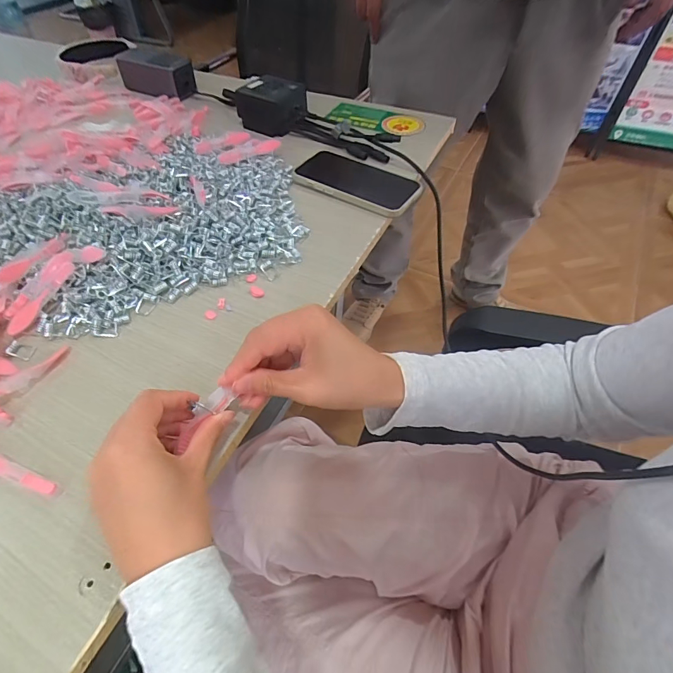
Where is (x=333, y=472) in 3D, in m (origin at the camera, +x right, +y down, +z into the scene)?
(-0.004, 0.119, 0.333)

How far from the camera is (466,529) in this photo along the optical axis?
0.358 meters

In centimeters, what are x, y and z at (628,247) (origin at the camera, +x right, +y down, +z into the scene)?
(106.8, -32.3, 156.2)

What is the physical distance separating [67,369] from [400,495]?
299 millimetres

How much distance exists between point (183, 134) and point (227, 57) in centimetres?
78.6

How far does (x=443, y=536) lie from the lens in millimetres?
354

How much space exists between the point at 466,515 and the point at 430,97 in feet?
2.334

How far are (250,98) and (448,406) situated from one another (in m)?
0.492

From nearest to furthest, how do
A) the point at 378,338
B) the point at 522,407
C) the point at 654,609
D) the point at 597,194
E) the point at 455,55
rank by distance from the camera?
the point at 654,609 → the point at 522,407 → the point at 455,55 → the point at 378,338 → the point at 597,194

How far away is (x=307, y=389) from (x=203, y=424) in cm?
7.2

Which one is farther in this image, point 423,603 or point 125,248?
point 423,603

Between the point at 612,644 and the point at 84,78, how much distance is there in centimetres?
95.3

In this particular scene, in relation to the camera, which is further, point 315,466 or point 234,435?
point 315,466

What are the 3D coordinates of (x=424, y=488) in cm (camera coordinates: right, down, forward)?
(7.7, 13.8, 35.4)

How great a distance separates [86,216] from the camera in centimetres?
39.8

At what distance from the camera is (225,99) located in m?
0.616

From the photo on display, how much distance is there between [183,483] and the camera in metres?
0.206

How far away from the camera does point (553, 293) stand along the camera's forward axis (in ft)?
4.682

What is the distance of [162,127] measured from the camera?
0.539 m

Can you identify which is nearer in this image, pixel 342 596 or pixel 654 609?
pixel 654 609

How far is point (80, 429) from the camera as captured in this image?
0.269 meters

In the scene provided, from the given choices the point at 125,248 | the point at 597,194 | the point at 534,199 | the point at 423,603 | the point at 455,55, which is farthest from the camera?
the point at 597,194

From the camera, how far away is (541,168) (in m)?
0.879
